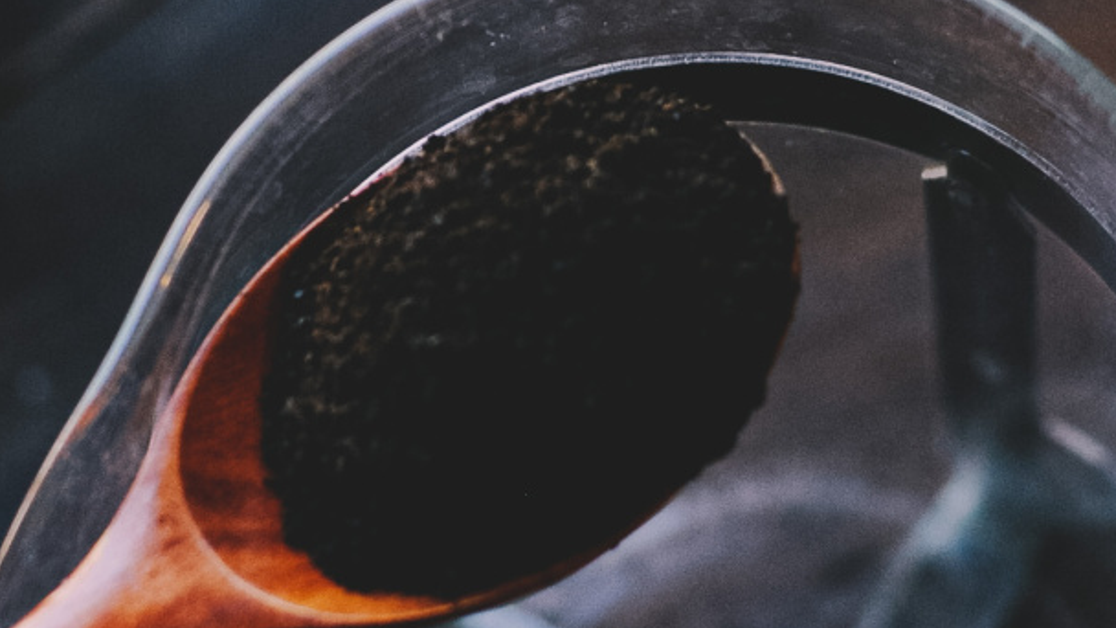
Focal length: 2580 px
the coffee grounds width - 36 millimeters
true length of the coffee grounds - 52 millimeters
